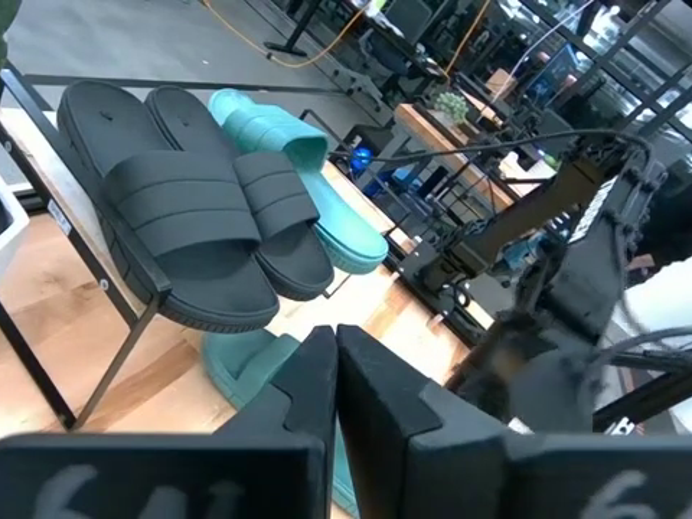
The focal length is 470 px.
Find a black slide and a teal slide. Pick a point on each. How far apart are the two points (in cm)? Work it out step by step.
Black slide: at (172, 192), depth ≈ 29.2 cm
Teal slide: at (261, 127), depth ≈ 44.4 cm
Offset across the image ≈ 9.6 cm
Depth offset = 44.4 - 29.2 = 15.2 cm
Total distance = √(offset across the image² + depth offset²) = √(9.6² + 15.2²) = 18.0 cm
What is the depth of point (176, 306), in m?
0.28
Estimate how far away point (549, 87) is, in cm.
349.9
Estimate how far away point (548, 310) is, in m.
0.40
